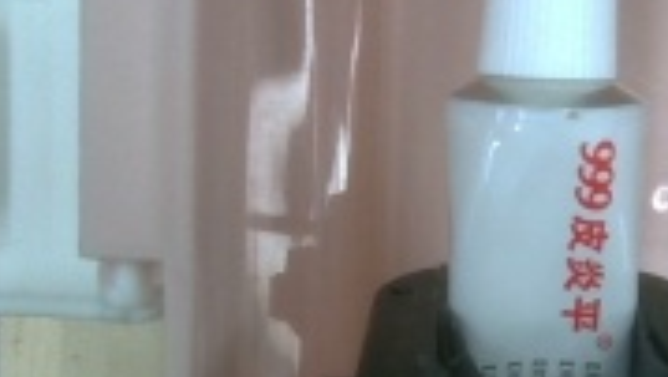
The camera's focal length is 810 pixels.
[request] Estimate the distance from the camera to the white tube at (542, 263). In cm, please. Just the number.
[reply] 8.4
[request] Can you tell if pixel (69, 128) is closer to the camera than pixel (386, 102)? True or false?
[reply] true
[request] Guess how far pixel (397, 13) is from the lens. In cm, please. Just the number.
[reply] 20.0
[request] From where this photo was taken, how far away is pixel (617, 132) in cm? Just the number.
[reply] 8.3
